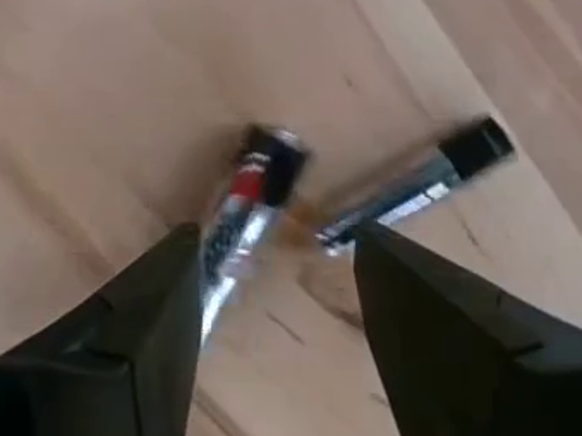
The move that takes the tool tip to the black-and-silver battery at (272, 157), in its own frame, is 0.3 centimetres left, 1.4 centimetres up and 1.4 centimetres forward.
